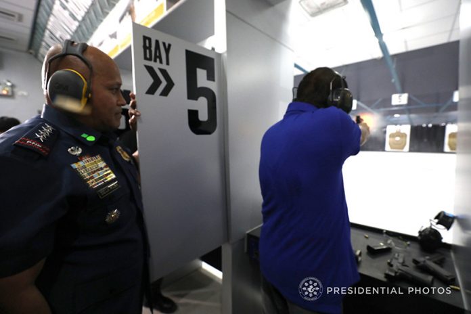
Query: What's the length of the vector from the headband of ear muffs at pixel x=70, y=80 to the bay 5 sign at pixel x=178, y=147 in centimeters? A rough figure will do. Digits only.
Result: 42
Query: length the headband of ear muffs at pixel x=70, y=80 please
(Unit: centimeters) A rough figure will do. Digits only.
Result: 17
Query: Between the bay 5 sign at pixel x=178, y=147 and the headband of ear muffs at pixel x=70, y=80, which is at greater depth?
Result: bay 5 sign
